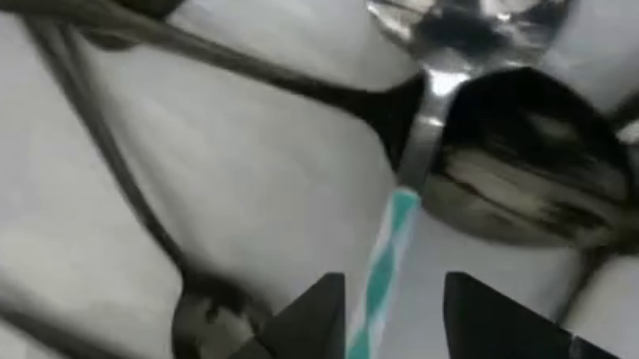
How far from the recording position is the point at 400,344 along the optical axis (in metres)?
0.140

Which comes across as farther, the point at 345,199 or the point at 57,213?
the point at 57,213

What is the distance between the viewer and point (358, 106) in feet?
0.400

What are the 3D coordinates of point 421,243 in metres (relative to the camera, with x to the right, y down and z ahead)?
(0.026, 0.016, 0.128)

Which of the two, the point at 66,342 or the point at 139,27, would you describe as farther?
the point at 66,342

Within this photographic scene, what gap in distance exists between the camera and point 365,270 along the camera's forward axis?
0.441ft

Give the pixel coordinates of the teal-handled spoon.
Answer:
(380, 273)

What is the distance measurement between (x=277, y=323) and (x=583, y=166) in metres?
0.066

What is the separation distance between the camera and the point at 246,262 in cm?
14.4

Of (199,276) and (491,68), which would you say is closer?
(491,68)

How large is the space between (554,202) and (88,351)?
0.152 meters

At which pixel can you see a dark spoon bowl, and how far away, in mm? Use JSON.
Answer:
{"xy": [529, 177], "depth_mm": 101}

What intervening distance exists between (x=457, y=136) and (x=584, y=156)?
0.025m

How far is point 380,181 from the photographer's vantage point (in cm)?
12.7

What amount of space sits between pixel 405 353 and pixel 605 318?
0.053m

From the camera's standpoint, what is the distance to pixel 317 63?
0.122m

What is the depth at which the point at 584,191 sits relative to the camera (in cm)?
9.8

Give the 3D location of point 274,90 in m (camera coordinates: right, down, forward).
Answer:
(-0.011, -0.022, 0.126)

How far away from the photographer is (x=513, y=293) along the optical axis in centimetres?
12.7
